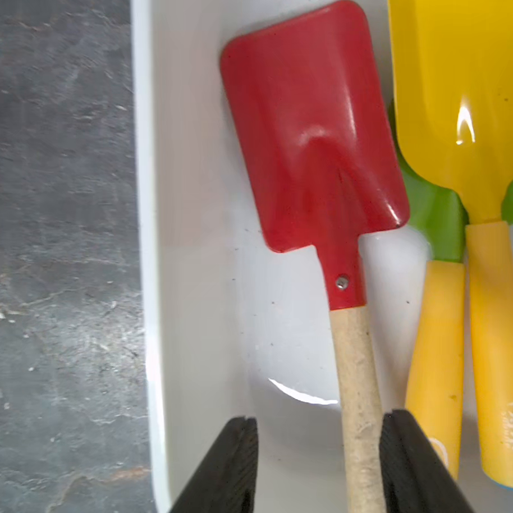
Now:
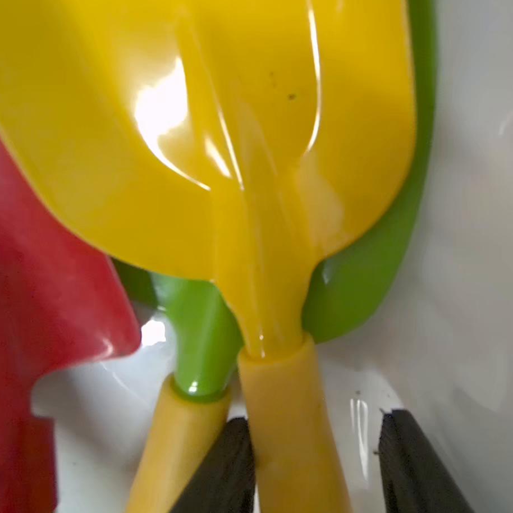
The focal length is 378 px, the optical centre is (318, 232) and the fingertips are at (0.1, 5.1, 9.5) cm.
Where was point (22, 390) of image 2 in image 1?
[355, 239]
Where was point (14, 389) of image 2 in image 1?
[352, 238]
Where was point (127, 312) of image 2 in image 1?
[407, 205]
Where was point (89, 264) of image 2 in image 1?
[391, 180]
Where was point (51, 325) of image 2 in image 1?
[370, 208]
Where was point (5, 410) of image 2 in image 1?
[348, 248]
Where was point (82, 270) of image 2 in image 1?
[387, 183]
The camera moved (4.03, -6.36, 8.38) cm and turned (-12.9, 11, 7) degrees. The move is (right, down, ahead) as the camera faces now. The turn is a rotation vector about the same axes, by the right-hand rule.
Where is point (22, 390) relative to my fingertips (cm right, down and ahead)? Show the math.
In image 1: (355, 239)
Lens distortion: small
With the camera's turn undone = (355, 239) rotated by (12.9, -11, -7) degrees = (277, 153)
Parallax in x = 277 - 22 = 255 px
Pixels from centre = 277 - 318 = -41 px
Depth = (focal length * move right - pixels from centre * move ahead) / parallax = (378 * 4.03 - (-41) * 8.38) / 255 = (1523.34 - (-343.58)) / 255 = 1866.92 / 255 = 7.3 cm
Right of the camera = (x - centre x) * depth / focal length = (22 - 318) * 7.3 / 378 = -5.7 cm
Down from the camera = (y - centre y) * depth / focal length = (390 - 232) * 7.3 / 378 = 3.1 cm
Offset = (right, down, depth) - fingertips = (-5.7, 3.1, 7.3) - (0.1, 5.1, 9.5) = (-5.8, -2.0, -2.2) cm
Between the fingers? no
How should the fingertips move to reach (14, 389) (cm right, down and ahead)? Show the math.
In image 1: (352, 238)
Lens distortion: small
With the camera's turn undone = (352, 238) rotated by (12.9, -11, -7) degrees = (274, 152)
Parallax in x = 274 - 14 = 260 px
Pixels from centre = 274 - 318 = -44 px
Depth = (focal length * move right - pixels from centre * move ahead) / parallax = (378 * 4.03 - (-44) * 8.38) / 260 = (1523.34 - (-368.72)) / 260 = 1892.06 / 260 = 7.3 cm
Right of the camera ≈ -5.9 cm
Down from the camera ≈ 2.8 cm
Offset = (right, down, depth) - fingertips = (-5.9, 2.8, 7.3) - (0.1, 5.1, 9.5) = (-6.0, -2.3, -2.2) cm
Between the fingers? no
